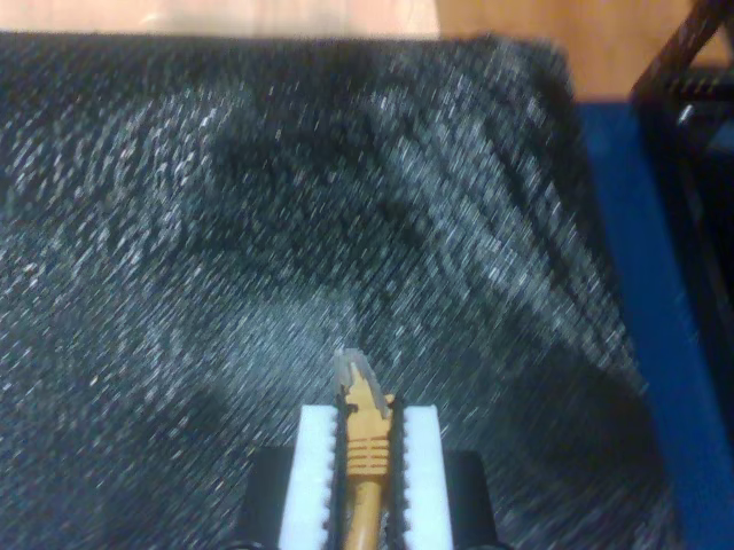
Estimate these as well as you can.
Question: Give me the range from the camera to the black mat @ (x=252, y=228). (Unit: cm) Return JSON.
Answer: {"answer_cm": 48}

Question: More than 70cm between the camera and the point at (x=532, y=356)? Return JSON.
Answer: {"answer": false}

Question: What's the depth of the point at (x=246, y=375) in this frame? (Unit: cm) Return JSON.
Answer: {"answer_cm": 45}

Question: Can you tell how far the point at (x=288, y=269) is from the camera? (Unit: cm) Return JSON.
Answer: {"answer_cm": 48}

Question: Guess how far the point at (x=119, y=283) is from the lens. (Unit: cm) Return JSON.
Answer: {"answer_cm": 46}

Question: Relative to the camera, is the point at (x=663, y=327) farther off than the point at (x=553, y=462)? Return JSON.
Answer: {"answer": true}

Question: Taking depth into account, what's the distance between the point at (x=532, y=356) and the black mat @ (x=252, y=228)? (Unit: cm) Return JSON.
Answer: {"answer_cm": 21}

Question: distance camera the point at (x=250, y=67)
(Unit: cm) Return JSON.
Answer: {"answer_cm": 52}

